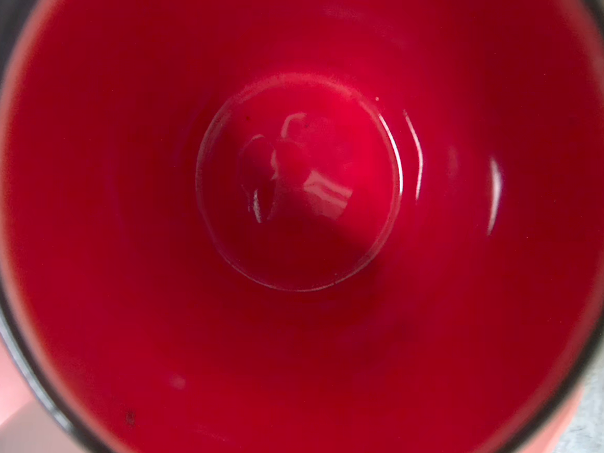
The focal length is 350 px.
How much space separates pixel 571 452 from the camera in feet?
0.646

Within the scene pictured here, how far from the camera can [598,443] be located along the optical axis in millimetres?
198

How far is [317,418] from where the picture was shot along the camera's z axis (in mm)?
70

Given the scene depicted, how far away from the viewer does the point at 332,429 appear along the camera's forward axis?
0.220 ft
